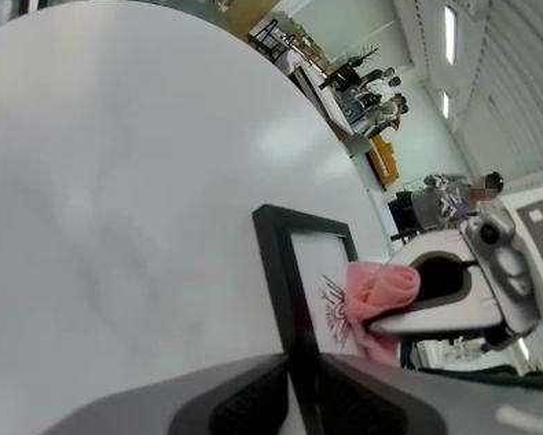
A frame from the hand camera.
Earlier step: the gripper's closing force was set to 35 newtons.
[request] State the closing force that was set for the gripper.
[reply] The closing force was set to 35 newtons.
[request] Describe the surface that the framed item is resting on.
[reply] It is resting on a smooth white tabletop with a curved edge.
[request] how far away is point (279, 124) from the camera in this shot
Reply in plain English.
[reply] Maybe 21.9 cm.
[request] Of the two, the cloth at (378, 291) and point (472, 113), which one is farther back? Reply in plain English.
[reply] I think point (472, 113).
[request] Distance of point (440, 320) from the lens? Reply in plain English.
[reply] 10.3 cm.
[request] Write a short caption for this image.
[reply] Robot wiping a framed board with a cloth
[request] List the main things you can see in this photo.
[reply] A pink cloth, a black-framed board with dark marks on it, a robot gripper, a white table, and some people in the background.
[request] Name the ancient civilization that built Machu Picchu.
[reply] The Inca
